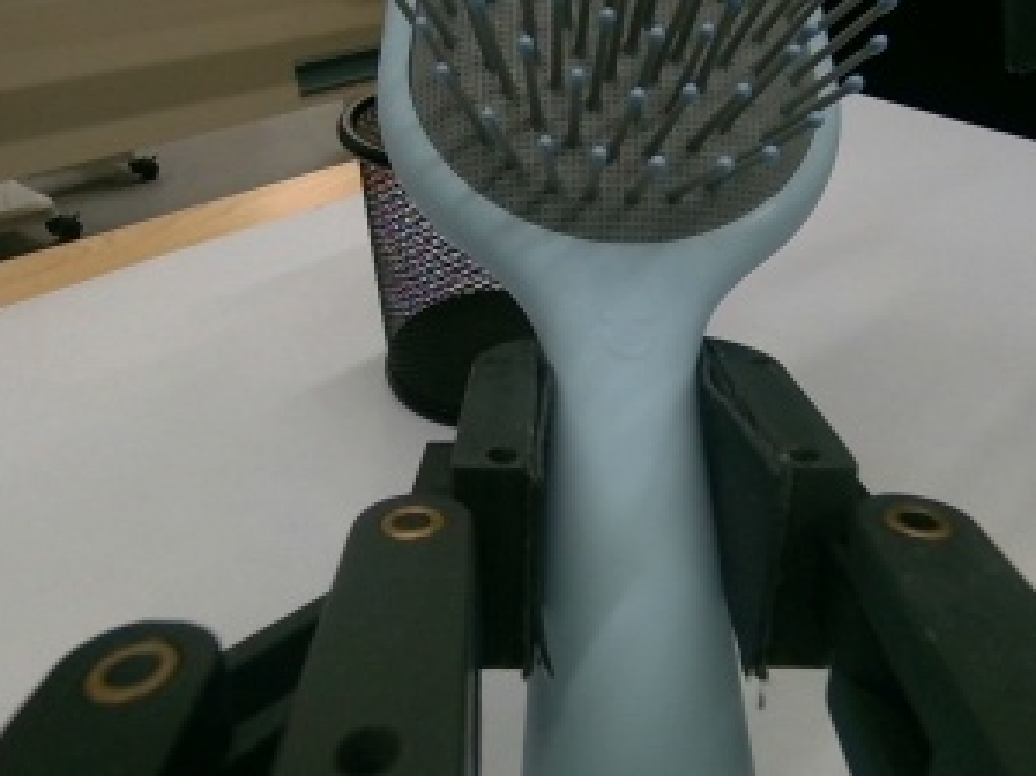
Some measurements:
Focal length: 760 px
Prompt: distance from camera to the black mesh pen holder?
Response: ~24.4 cm

